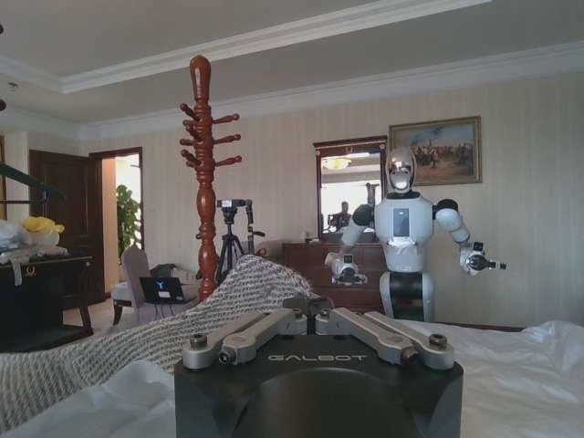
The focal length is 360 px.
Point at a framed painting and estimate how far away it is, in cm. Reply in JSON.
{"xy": [444, 146], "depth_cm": 330.6}
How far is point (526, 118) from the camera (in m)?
3.08
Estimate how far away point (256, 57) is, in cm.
303.3
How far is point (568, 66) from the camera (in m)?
2.97
